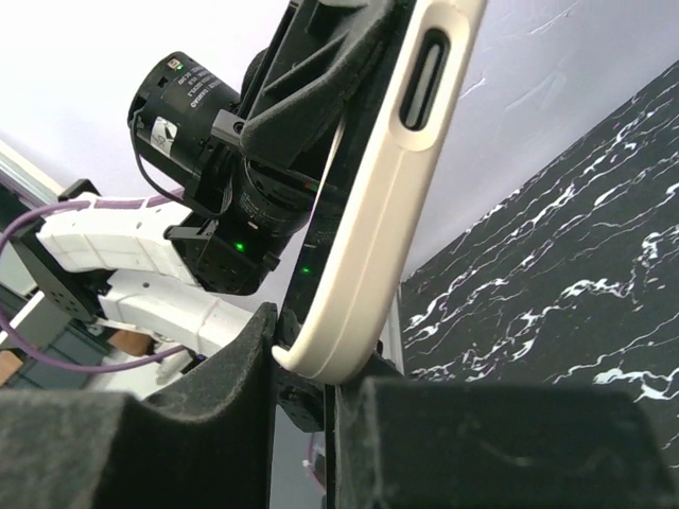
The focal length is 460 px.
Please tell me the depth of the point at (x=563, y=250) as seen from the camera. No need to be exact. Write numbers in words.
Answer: forty-eight centimetres
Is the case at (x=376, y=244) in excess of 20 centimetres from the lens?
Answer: no
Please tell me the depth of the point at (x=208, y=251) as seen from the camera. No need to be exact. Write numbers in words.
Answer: thirty-one centimetres
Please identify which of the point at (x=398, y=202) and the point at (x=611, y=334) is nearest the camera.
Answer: the point at (x=398, y=202)
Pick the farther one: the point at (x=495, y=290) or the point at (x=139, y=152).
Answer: the point at (x=495, y=290)
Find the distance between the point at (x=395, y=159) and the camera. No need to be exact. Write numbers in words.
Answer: nine centimetres
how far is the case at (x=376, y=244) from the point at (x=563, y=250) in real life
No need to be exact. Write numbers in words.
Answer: forty-five centimetres
